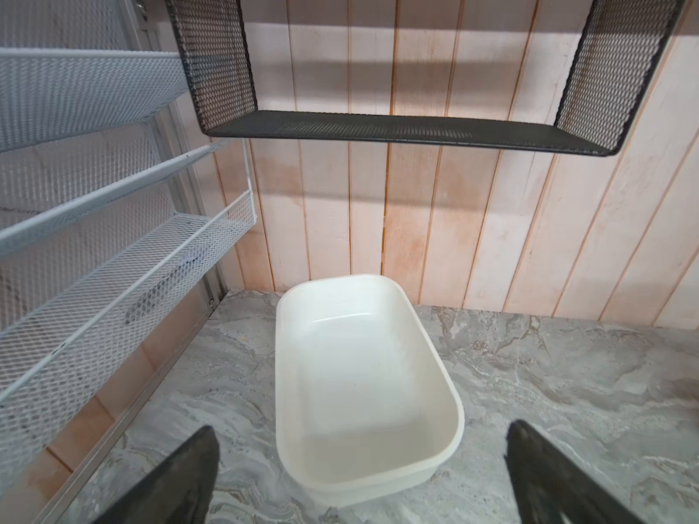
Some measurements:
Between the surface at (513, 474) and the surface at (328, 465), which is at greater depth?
the surface at (328, 465)
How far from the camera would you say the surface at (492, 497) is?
25.5 centimeters
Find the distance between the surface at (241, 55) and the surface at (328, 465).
41.3 centimeters
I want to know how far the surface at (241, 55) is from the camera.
33.2 centimeters
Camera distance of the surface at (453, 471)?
27.4 centimeters
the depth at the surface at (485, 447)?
28.9 centimeters
